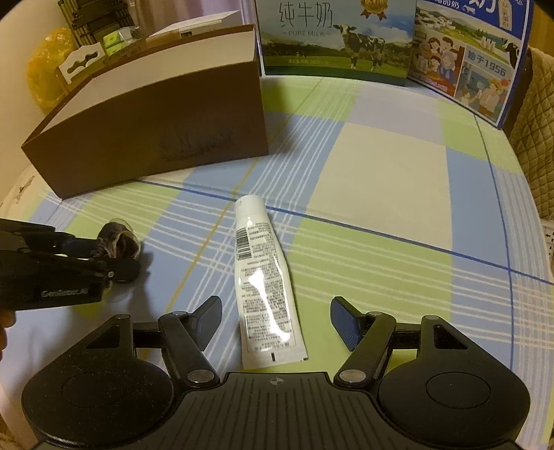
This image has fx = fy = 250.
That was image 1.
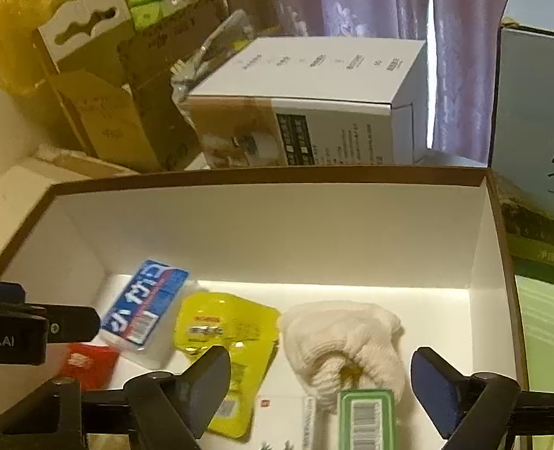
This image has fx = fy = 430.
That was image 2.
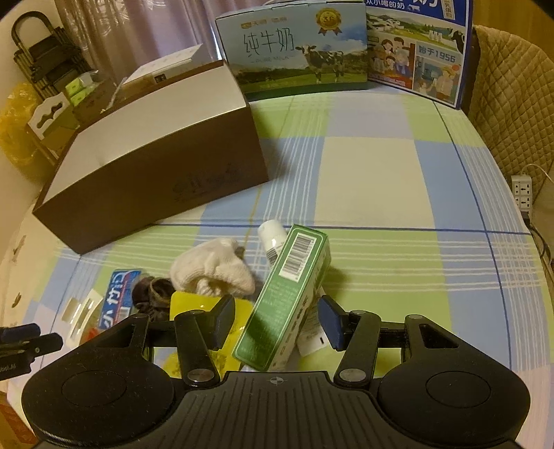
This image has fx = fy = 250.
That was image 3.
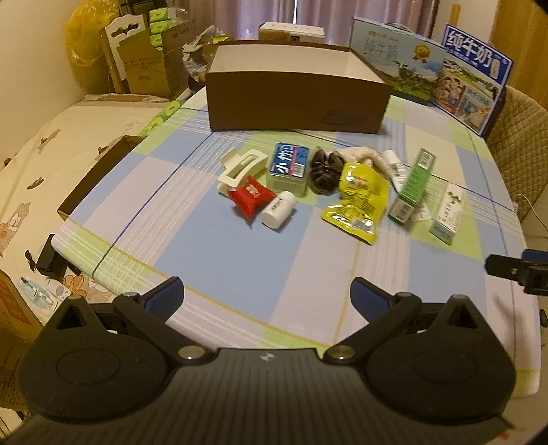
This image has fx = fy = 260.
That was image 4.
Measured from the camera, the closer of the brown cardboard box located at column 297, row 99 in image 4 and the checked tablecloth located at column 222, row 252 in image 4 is the checked tablecloth.
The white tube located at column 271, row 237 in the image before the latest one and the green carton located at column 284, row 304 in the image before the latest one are 10cm apart.
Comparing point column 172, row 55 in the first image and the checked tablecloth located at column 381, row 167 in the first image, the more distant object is point column 172, row 55 in the first image.
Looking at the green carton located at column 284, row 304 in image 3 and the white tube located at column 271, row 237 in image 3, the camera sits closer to the green carton.
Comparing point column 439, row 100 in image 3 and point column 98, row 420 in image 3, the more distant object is point column 439, row 100 in image 3.
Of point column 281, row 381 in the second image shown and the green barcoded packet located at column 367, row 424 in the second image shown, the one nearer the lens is the green barcoded packet located at column 367, row 424 in the second image shown.
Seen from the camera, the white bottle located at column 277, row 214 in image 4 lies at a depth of 30cm.
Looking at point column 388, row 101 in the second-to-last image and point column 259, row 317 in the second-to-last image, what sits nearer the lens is point column 259, row 317 in the second-to-last image.
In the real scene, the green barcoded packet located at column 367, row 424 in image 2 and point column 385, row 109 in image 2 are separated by 20cm, point to point.
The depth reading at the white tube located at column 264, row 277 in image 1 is 19cm.
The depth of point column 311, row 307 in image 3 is 23cm.
